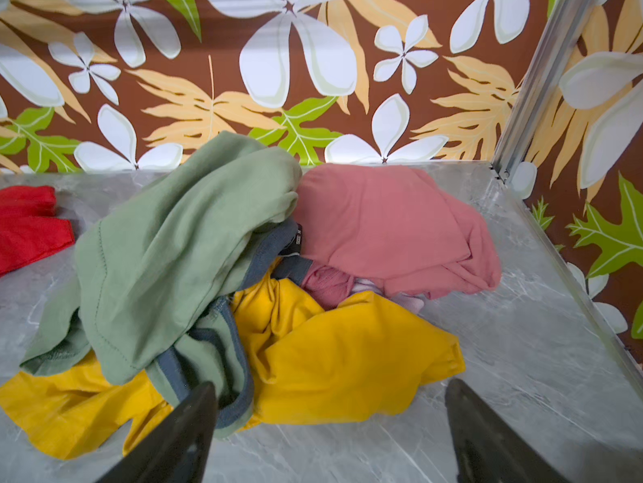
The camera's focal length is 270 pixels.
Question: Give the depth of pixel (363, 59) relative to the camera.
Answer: 42.0 cm

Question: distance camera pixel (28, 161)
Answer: 57.8 cm

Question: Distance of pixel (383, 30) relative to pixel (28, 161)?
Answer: 72.8 cm

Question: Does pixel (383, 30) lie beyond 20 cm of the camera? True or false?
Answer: true

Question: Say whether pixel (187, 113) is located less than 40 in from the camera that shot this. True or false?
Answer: true

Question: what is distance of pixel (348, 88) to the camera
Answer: 45.1 cm

